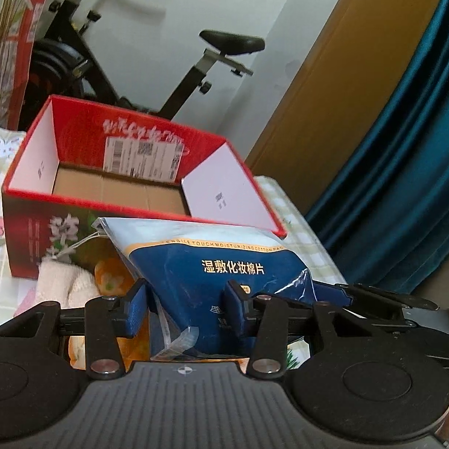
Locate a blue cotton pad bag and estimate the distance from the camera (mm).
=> (220, 266), 164 mm
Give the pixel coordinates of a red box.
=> (132, 200)
